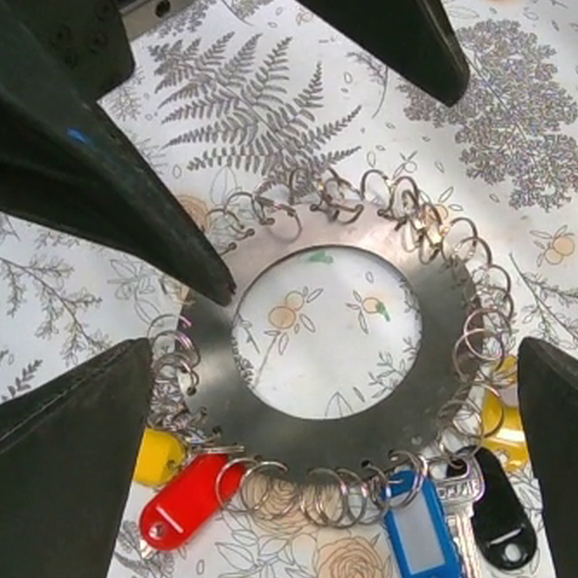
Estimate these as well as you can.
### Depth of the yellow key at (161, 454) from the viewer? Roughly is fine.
11 in

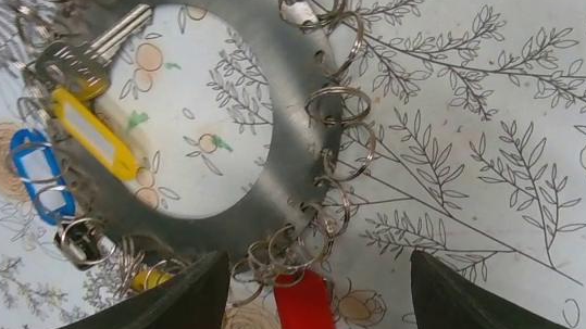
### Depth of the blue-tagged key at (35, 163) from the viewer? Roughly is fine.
8 in

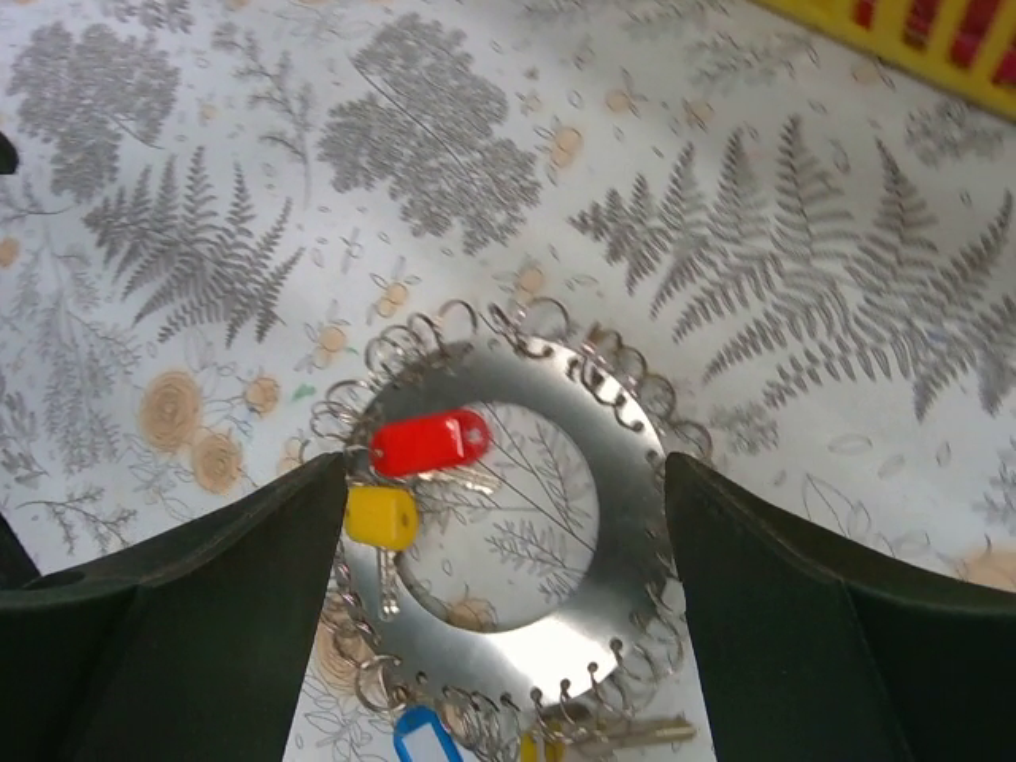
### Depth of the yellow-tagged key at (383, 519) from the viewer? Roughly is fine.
9 in

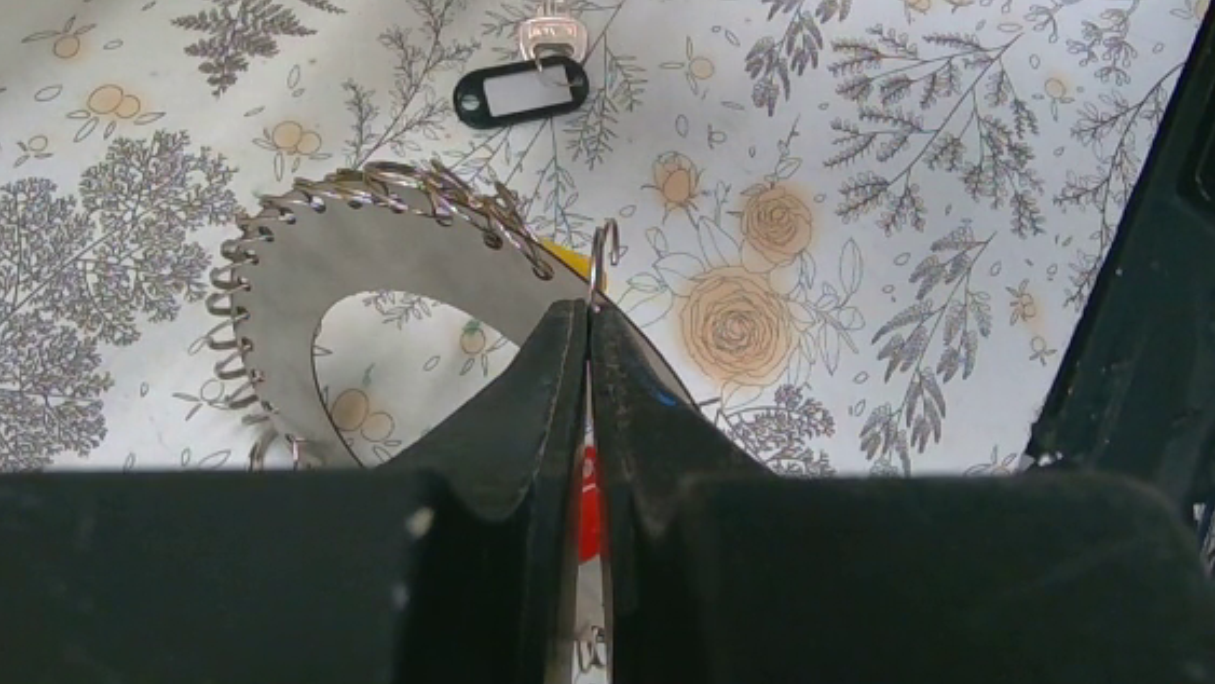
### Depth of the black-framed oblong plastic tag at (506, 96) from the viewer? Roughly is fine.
12 in

